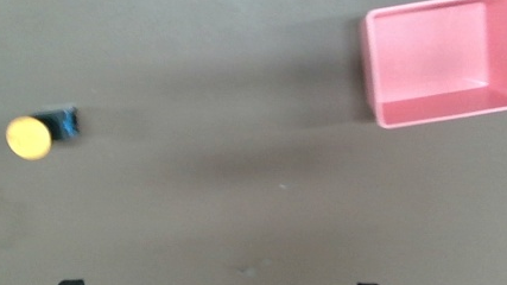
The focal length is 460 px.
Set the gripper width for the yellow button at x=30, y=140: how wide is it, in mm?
~44 mm

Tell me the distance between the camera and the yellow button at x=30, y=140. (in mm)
~417 mm

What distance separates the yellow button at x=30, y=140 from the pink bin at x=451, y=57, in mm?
~424 mm

